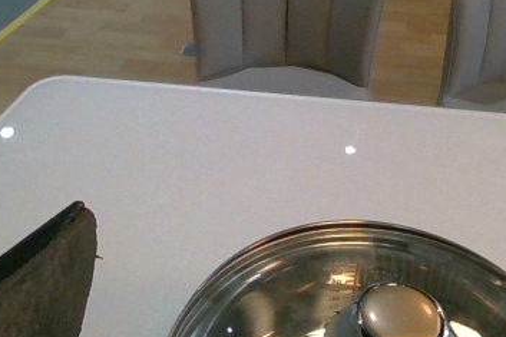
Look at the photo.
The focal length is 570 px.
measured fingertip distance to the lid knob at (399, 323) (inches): 7
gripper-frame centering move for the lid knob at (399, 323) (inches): right by 2, down by 6
